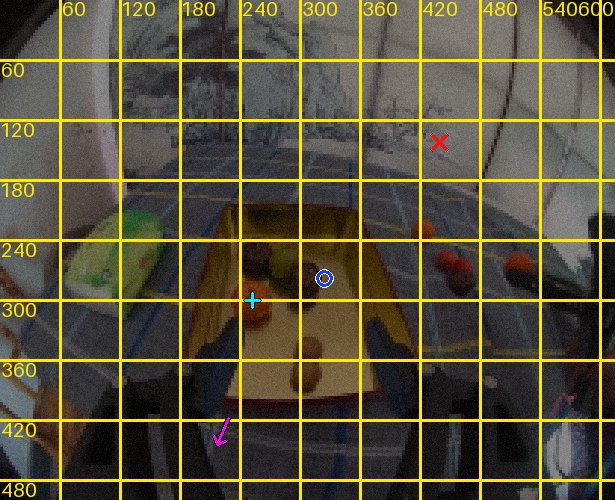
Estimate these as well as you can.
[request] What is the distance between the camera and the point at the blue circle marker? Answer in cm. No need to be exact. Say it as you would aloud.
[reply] twenty-eight centimetres
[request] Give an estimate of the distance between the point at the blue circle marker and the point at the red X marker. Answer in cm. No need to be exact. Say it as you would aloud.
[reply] seventy-three centimetres
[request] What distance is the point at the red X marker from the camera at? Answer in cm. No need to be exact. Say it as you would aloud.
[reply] sixty-six centimetres
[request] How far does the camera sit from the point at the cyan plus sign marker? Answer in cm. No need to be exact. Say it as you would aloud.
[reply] twenty-one centimetres
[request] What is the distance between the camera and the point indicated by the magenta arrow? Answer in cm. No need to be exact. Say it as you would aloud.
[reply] fourteen centimetres
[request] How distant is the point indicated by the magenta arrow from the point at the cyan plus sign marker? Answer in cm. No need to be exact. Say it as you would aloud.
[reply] thirteen centimetres
